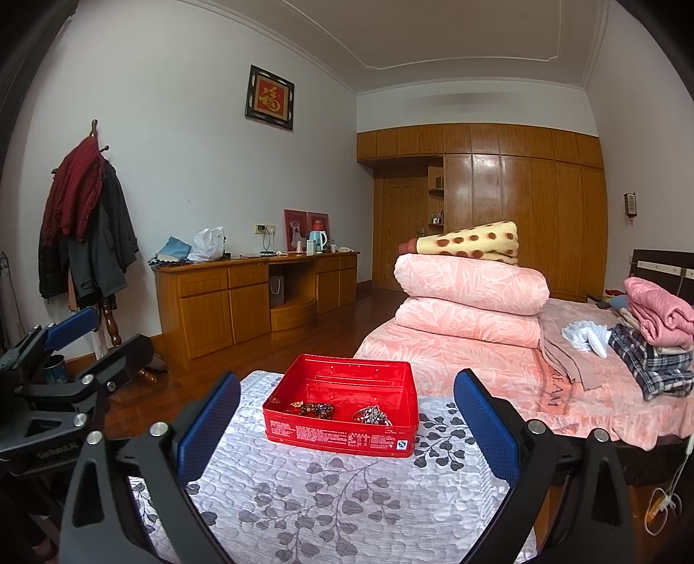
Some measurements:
the spot at (253, 102) distance to camera (centimetres): 200
the spot at (178, 249) depth (from camera) (centimetres): 158
the spot at (252, 132) depth value (centimetres): 210
depth to the spot at (176, 320) (centimetres): 145
the spot at (558, 270) or the spot at (268, 319) in front: spot at (268, 319)
the spot at (546, 168) z distance from camera (centimetres): 234
